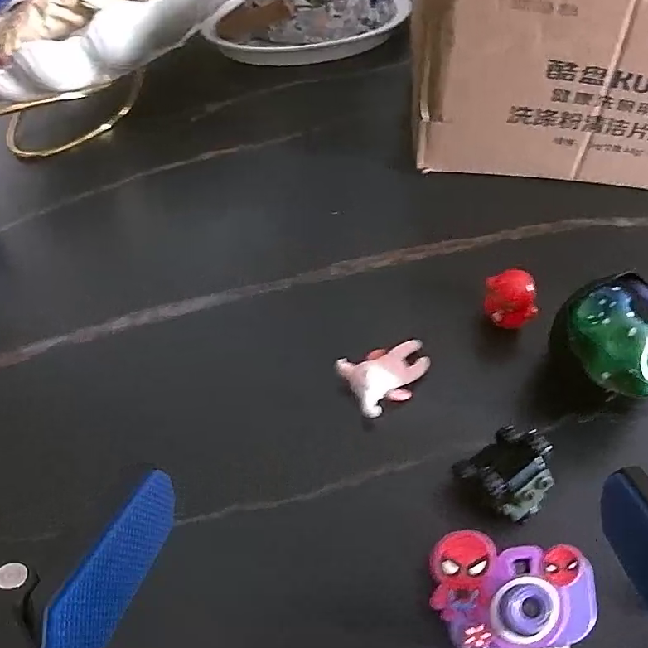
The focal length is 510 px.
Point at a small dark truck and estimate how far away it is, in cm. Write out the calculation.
Pixel: (508, 471)
Edge pixels: (483, 502), (545, 435)
Span in pixels = √((545 - 483)² + (502 - 435)²) = 91 px
Physical span ≈ 3.4 cm
Distance from the camera = focal length · physical span / span in pixels = 510 · 3.4 / 91 = 19.1 cm
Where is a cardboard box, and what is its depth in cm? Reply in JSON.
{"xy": [591, 94], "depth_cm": 25.2}
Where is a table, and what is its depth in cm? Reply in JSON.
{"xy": [134, 277], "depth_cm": 27.3}
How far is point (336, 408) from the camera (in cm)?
22.8
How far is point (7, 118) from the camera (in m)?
0.40
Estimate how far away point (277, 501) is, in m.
0.20
